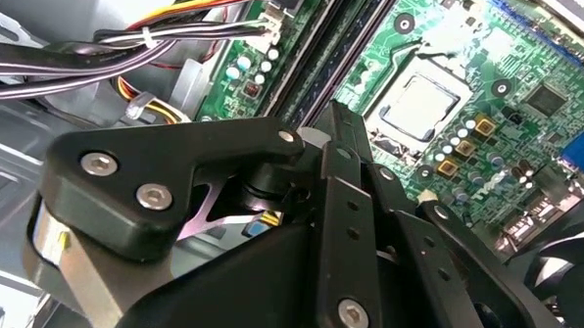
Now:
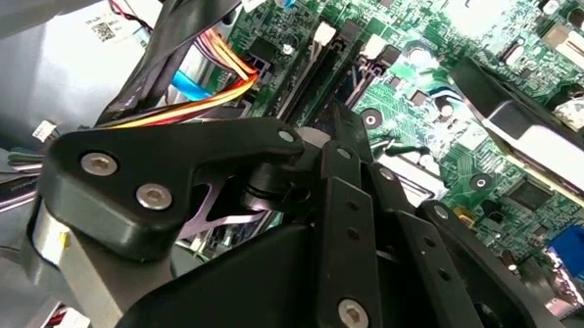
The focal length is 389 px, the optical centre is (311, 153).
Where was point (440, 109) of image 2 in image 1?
[467, 11]
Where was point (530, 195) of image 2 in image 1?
[546, 100]
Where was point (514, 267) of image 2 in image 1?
[530, 174]
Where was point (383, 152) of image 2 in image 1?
[415, 55]
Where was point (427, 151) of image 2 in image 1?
[455, 55]
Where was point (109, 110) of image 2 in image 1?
out of view
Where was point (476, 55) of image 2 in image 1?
out of view
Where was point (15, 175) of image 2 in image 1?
[103, 48]
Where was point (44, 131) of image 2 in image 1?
hidden
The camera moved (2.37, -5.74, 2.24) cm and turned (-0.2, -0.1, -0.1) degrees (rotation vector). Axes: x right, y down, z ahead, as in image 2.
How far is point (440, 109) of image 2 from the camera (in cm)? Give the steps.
Same point in image 1: (467, 11)
Lens distortion: small
Corrected for the turn = (467, 11) rotated by (0.2, 0.1, 0.1) degrees = (468, 10)
Disparity in y = 10 - 109 = -99 px
Pixels from centre = 10 - 153 = -143 px
Depth = (focal length · move down - pixels from centre · move ahead) / disparity = (389 · (-5.74) - (-143) · 2.24) / (-99) = (-2232.86 - (-320.32)) / (-99) = -1912.54 / (-99) = 19.3 cm
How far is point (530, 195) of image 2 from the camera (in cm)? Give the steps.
Same point in image 1: (546, 100)
Lens distortion: small
Corrected for the turn = (546, 100) rotated by (0.2, 0.1, 0.1) degrees = (547, 99)
Disparity in y = 99 - 195 = -96 px
Pixels from centre = 99 - 153 = -54 px
Depth = (focal length · move down - pixels from centre · move ahead) / disparity = (389 · (-5.74) - (-54) · 2.24) / (-96) = (-2232.86 - (-120.96)) / (-96) = -2111.9 / (-96) = 22.0 cm
